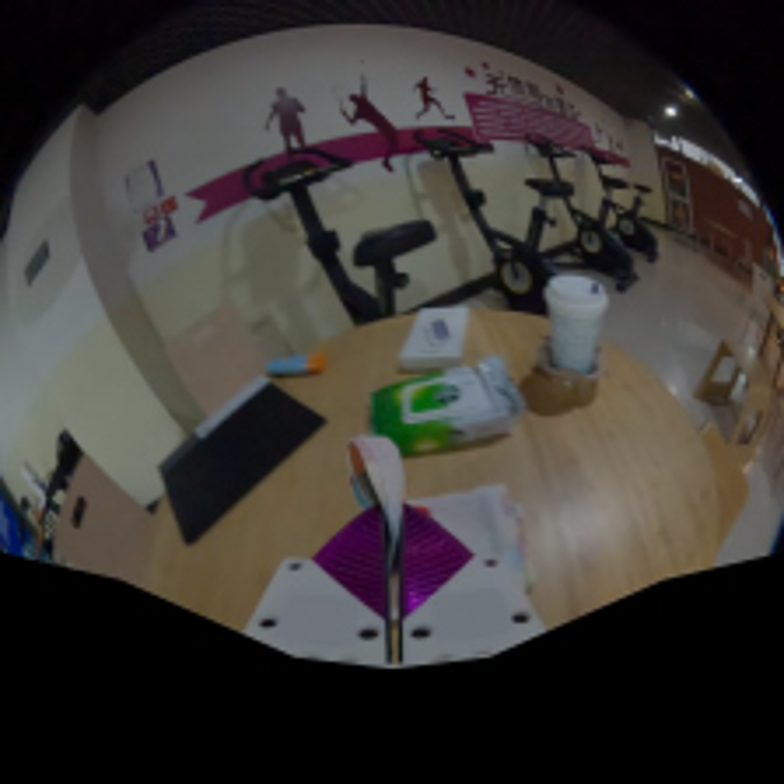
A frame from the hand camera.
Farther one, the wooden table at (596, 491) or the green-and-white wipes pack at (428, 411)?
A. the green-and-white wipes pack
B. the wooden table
A
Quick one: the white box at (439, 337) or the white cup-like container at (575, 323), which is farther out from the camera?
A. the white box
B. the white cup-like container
A
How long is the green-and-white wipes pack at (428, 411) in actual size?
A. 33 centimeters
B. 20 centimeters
B
